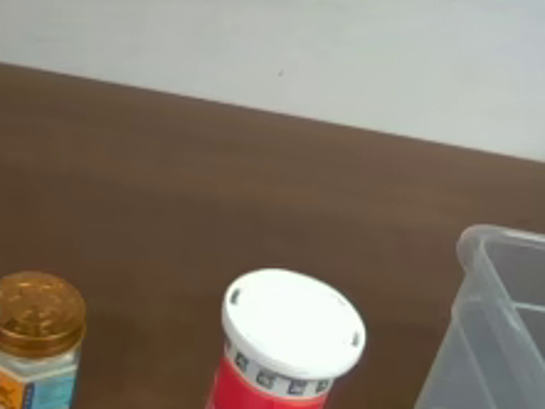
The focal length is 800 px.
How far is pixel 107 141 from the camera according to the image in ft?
1.757

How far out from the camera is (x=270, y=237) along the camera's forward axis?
48.6cm

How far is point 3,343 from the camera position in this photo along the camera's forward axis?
11.29 inches

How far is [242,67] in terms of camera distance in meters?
0.629

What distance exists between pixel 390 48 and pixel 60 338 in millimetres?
424

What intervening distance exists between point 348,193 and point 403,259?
76 millimetres

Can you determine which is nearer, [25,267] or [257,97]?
[25,267]

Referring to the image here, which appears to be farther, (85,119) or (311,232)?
(85,119)

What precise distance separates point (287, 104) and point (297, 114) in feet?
0.042

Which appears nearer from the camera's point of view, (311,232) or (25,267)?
(25,267)

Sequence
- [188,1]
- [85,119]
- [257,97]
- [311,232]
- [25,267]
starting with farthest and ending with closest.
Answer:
1. [257,97]
2. [188,1]
3. [85,119]
4. [311,232]
5. [25,267]

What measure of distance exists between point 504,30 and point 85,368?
17.61 inches

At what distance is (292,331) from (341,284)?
28.8 cm

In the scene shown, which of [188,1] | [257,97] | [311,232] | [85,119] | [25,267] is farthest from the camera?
[257,97]

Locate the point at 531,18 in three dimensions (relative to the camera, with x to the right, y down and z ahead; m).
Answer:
(0.201, -0.146, 0.643)

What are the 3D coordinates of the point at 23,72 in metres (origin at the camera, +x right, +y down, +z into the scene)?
(-0.190, -0.100, 0.592)

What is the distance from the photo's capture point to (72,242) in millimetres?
428

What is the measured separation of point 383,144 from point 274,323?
48.8 cm

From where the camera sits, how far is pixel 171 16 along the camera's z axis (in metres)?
0.599

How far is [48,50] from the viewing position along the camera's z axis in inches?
23.55

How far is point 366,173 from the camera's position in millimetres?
601

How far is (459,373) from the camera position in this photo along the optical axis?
13.06 inches

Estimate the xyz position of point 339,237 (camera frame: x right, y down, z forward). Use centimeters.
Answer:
(4.0, 2.1, 50.9)
